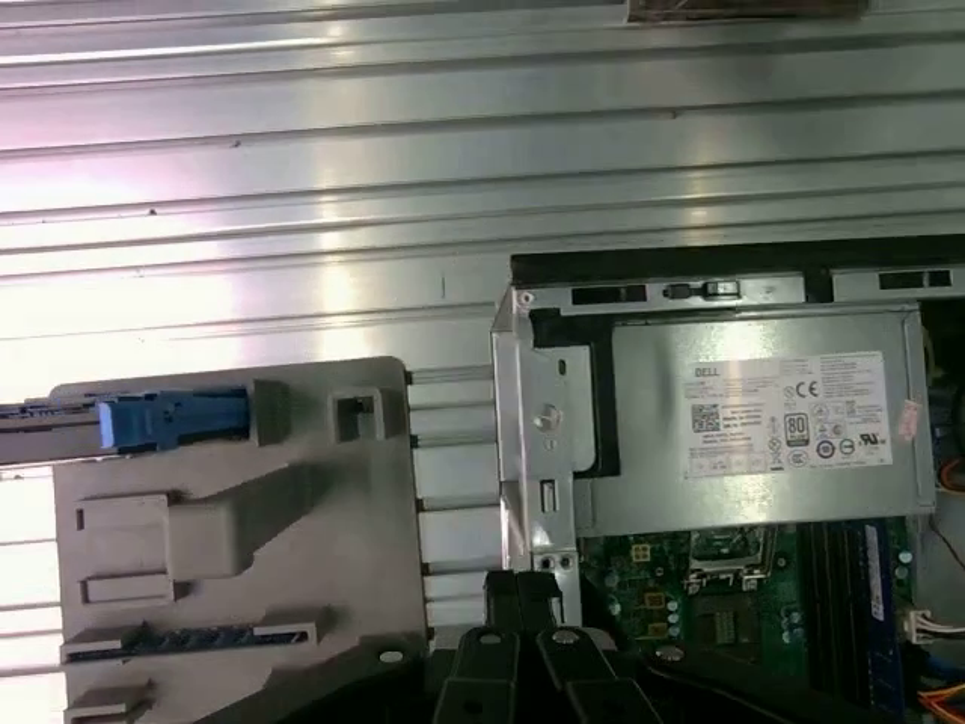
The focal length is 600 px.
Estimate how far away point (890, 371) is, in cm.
22.2
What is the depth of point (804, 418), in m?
0.221
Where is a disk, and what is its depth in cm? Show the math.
Pixel: (168, 421)
Endpoints: (171, 391), (177, 447)
Span in the image = √((177 - 171)² + (447 - 391)²) = 56 px
Physical span ≈ 2.4 cm
Depth = focal length · physical span / span in the image = 600 · 2.4 / 56 = 25.7 cm
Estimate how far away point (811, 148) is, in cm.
39.1
